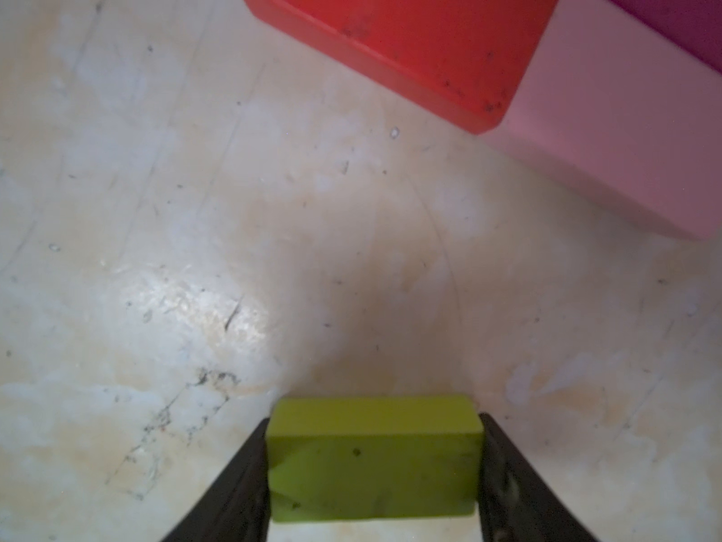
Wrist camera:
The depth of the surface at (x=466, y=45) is 6 centimetres.
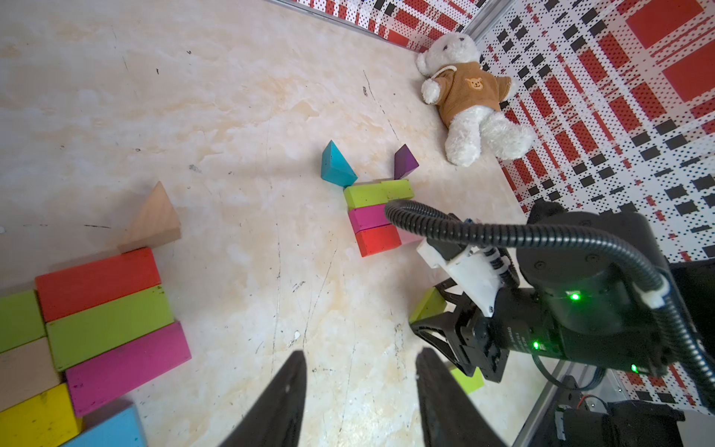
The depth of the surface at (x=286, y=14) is 41 centimetres.
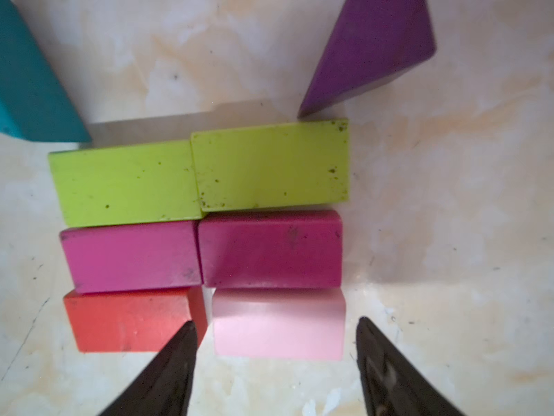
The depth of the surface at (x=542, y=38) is 9 centimetres.
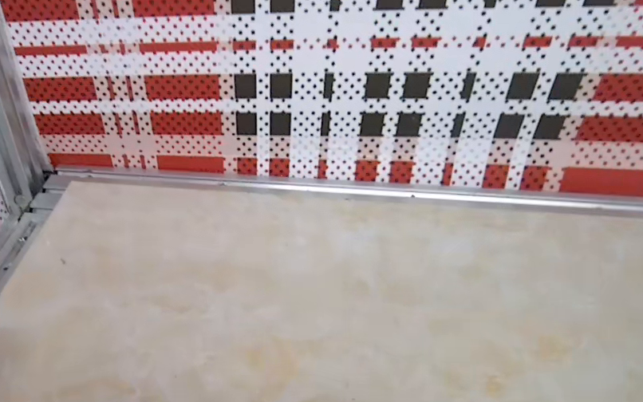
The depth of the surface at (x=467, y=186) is 53 centimetres.
